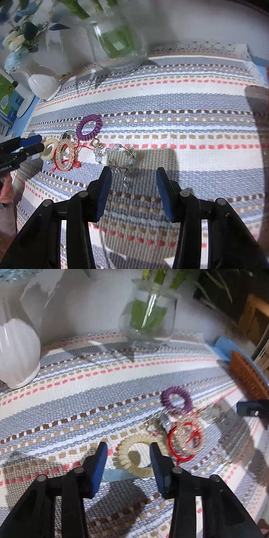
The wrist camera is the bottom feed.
> Let me know the depth of the point at (232, 390).
0.29 meters
> Let me know the depth of the point at (122, 477).
0.11 meters
> Let me know the depth of the point at (105, 328).
0.29 meters
> Let me know the depth of the striped woven mat at (69, 398).
0.16 meters
> Let me know the depth of the point at (88, 322).
0.25 meters
> Let me know the depth of the point at (213, 374).
0.30 meters
> How far does the camera sit from the point at (175, 483)?
0.07 meters
